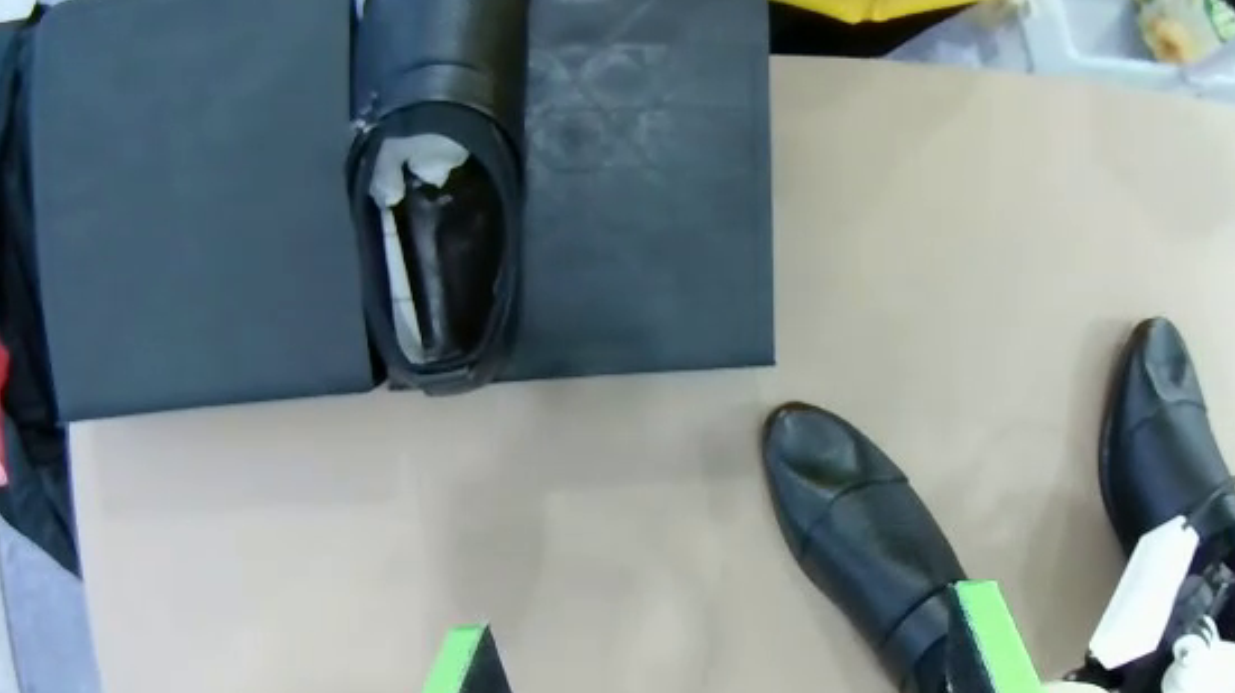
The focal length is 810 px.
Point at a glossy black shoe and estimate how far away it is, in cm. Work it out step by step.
Position in the image: (859, 532)
Edges: (840, 609), (944, 540)
Size in pixels = √((944 - 840)² + (609 - 540)²) = 125 px
True size ≈ 7.5 cm
Distance from the camera = focal length · true size / size in pixels = 810 · 7.5 / 125 = 48.6 cm
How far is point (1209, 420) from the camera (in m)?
0.58
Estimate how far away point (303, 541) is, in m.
0.46
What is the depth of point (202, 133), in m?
0.36
